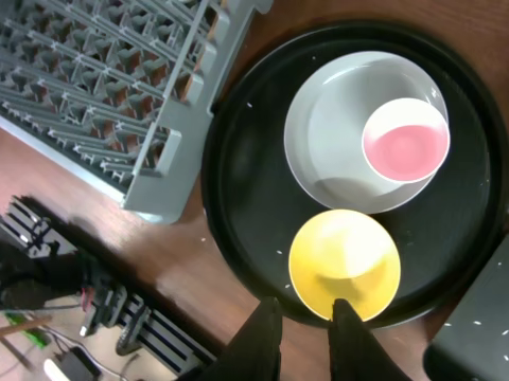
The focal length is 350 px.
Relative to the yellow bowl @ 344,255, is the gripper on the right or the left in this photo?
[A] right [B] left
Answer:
[B]
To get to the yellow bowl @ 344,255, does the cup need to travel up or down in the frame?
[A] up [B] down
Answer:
[B]
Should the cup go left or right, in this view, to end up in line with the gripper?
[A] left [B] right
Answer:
[A]
